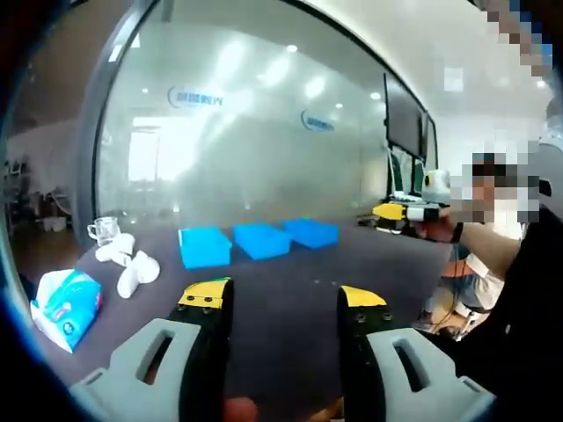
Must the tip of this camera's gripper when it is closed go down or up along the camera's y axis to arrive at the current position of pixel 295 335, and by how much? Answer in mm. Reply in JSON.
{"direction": "down", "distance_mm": 123}

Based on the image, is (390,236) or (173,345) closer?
(173,345)

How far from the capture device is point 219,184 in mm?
710

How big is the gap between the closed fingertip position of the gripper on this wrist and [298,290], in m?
0.222

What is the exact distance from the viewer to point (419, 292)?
0.273 meters

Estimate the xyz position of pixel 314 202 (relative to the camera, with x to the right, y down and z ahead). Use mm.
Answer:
(147, -9, 1006)

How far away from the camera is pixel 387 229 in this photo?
0.748m

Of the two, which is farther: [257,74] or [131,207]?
[257,74]

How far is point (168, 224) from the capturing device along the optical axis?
0.613 m

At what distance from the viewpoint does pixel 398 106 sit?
0.753m

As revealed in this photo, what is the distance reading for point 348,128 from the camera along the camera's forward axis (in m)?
1.096

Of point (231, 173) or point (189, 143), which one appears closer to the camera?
point (189, 143)

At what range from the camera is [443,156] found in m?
2.555

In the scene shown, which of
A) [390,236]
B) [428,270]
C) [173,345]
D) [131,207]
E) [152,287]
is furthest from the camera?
[390,236]

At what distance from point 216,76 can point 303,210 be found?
0.775 metres

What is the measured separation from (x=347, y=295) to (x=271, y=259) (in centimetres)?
37.8

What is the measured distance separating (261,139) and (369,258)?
63.5 centimetres

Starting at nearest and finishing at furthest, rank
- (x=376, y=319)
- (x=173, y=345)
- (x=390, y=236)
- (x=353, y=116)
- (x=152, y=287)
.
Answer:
(x=173, y=345) → (x=376, y=319) → (x=152, y=287) → (x=390, y=236) → (x=353, y=116)

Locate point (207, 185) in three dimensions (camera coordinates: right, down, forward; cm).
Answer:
(-31.4, -7.5, 68.3)

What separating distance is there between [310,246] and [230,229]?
0.340m

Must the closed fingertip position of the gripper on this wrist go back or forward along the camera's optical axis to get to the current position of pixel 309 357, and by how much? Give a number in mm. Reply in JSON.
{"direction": "forward", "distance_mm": 38}

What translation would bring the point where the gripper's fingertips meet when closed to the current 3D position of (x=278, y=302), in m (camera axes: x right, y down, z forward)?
(-0.012, 0.112, 0.153)

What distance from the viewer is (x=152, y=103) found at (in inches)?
19.47

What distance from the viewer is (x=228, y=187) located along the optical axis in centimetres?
73.4

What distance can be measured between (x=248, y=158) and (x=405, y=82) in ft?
7.751

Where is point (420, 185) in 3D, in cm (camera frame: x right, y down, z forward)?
(107.4, -15.4, 121.8)

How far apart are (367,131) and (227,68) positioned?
40.77 inches
